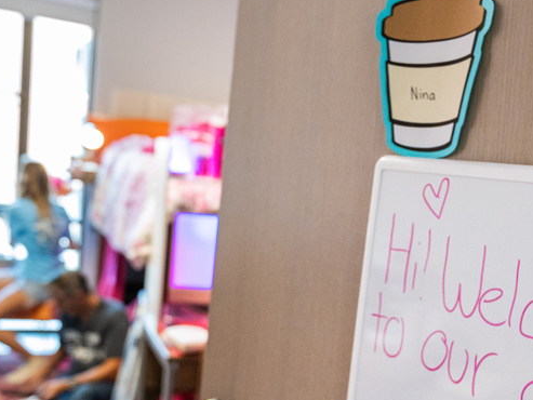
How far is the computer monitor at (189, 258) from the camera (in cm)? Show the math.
Endpoints: (196, 212), (188, 304)
True size ≈ 33.1 cm
Apparent size = √((196 - 188)² + (304 - 212)²) = 92 px
Focal length ≈ 690 px
Depth = focal length · true size / apparent size = 690 · 33.1 / 92 = 248.2 cm
